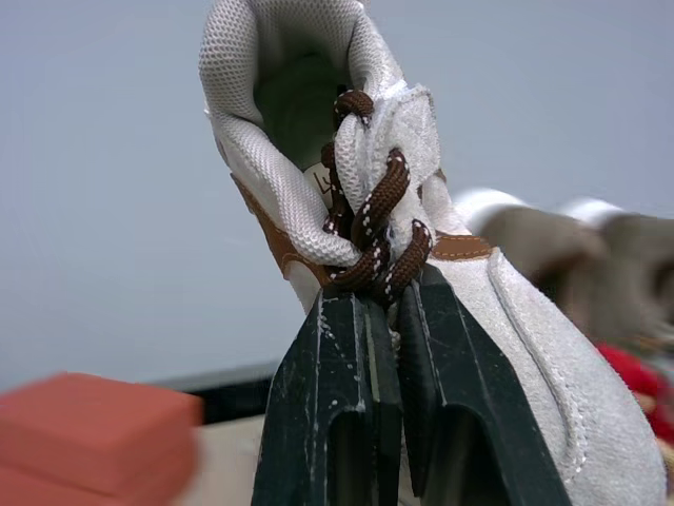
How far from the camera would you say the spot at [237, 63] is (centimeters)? 9.1 cm
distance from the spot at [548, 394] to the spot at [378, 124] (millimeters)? 64 mm
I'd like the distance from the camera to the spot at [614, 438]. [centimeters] 7.8 cm
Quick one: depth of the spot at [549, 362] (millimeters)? 85 mm
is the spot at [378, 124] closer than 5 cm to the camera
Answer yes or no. no
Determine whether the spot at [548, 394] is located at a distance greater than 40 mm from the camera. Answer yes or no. yes
